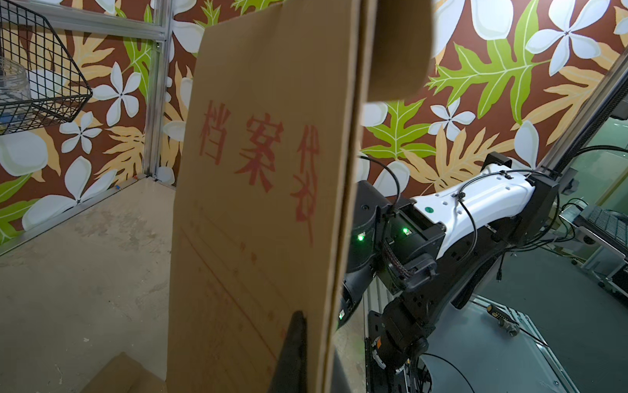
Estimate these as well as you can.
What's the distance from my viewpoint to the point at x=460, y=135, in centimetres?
64.7

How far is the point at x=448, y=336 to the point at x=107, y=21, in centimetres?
102.5

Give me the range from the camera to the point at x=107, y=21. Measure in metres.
0.489

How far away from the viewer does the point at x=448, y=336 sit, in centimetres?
69.9

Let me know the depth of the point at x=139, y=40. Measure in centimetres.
61.6

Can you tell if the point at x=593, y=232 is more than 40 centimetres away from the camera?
yes

